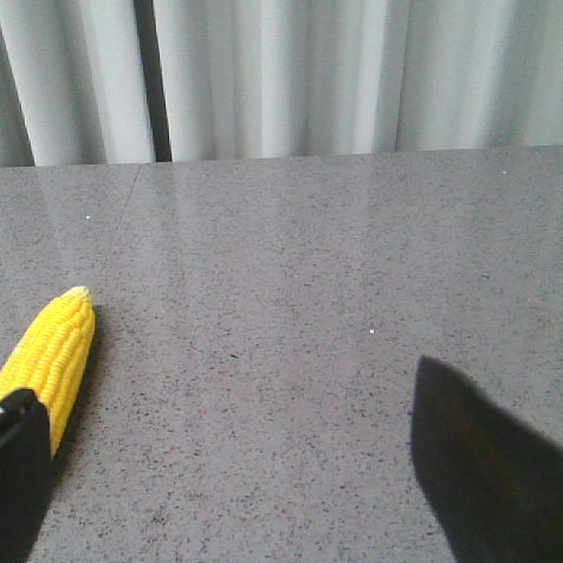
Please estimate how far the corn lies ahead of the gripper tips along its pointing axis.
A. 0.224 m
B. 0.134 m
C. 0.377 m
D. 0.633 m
A

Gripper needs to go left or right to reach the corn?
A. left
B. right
A

